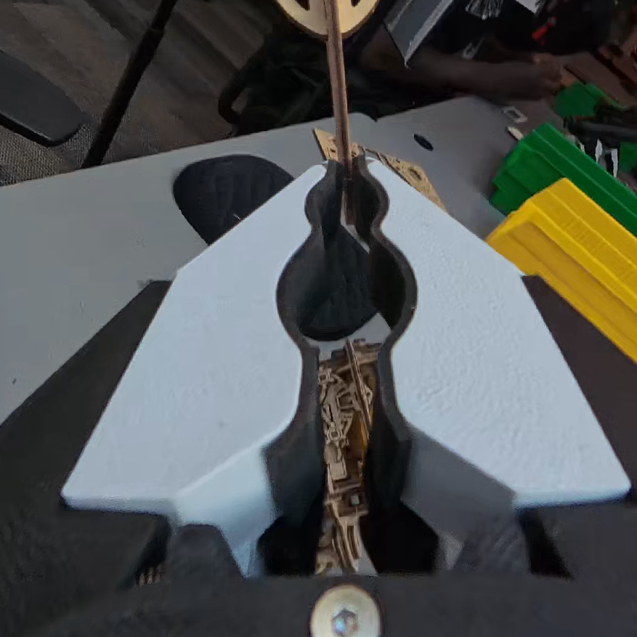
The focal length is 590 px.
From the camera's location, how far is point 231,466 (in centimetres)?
7.2

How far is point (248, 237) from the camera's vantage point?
0.346ft

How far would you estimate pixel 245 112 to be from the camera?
137.5 centimetres

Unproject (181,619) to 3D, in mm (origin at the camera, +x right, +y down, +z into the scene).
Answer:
(-11, 25, 57)

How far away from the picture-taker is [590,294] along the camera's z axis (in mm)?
525

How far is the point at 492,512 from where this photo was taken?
2.68 inches

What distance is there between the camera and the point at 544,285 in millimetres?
93

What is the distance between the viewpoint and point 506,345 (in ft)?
0.273

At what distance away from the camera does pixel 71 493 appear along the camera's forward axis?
0.071 metres

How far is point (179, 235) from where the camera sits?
42.4 centimetres
